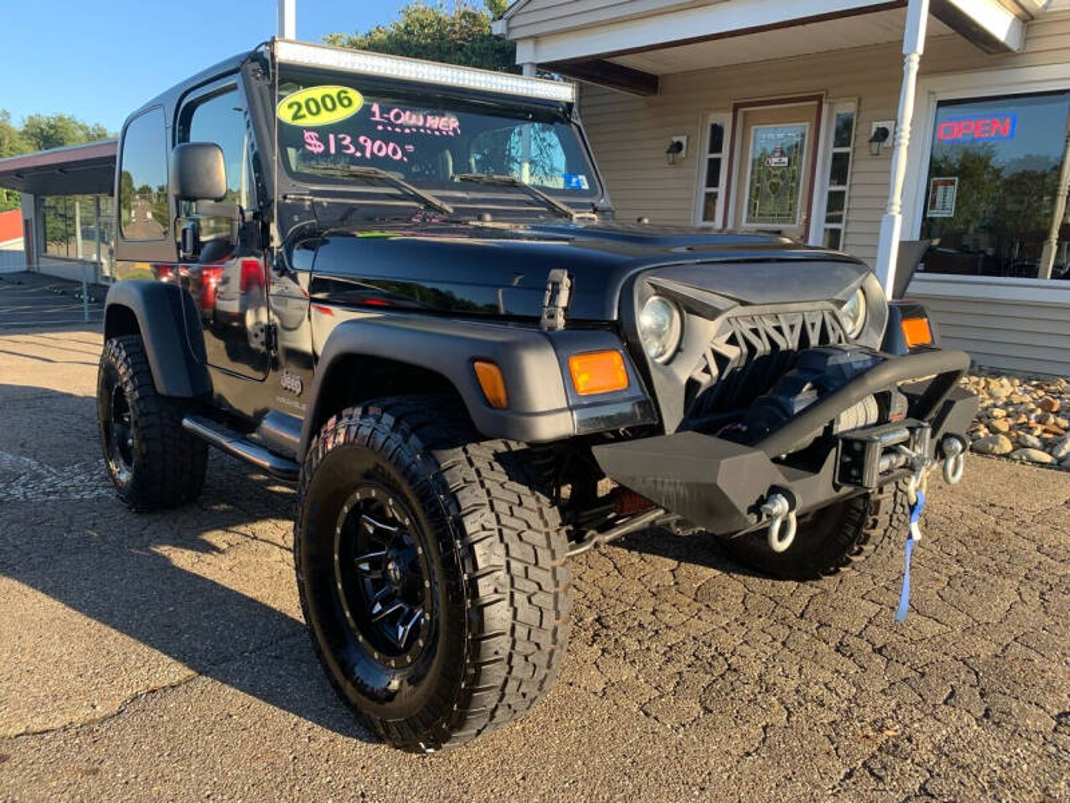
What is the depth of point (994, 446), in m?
5.625
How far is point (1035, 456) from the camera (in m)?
5.449
